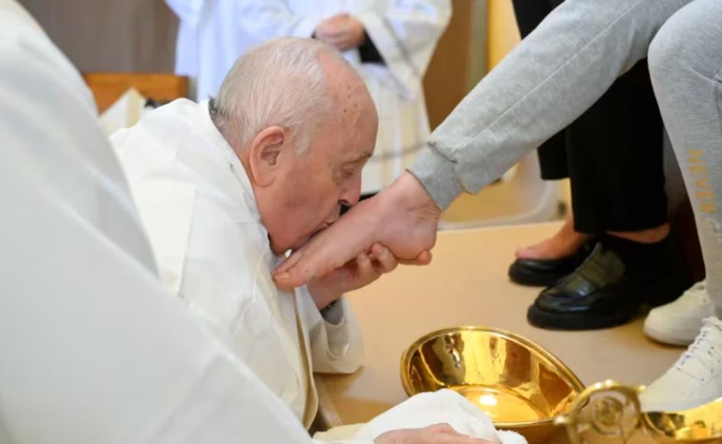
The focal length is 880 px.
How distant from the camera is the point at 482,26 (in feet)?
9.46

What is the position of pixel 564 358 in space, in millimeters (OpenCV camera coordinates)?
(285, 191, 1227)

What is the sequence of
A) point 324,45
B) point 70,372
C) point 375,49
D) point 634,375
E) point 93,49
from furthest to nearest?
point 93,49, point 375,49, point 634,375, point 324,45, point 70,372

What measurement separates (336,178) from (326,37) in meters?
1.24

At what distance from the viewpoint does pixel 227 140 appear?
0.94 m

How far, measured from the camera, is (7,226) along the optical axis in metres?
0.42

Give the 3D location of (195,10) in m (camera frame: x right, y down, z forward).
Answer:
(-0.45, -0.57, 2.36)

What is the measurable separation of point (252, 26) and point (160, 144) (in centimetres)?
139

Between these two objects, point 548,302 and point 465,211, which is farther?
point 465,211

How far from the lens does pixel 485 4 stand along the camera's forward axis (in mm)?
2871

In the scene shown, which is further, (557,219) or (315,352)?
(557,219)

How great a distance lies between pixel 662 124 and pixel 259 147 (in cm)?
75

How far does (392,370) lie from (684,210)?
66 cm

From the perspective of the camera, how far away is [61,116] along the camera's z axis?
1.42 feet

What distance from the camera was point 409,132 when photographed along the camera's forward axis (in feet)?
7.55

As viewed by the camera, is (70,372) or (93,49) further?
(93,49)

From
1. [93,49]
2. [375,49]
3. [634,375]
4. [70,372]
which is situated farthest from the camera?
[93,49]

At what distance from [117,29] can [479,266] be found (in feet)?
6.40

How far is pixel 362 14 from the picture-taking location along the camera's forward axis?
2.20 m

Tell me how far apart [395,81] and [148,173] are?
1453 mm

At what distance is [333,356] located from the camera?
1142 mm

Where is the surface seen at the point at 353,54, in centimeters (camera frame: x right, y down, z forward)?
(-2, -41, 217)

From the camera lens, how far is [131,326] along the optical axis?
0.44 m
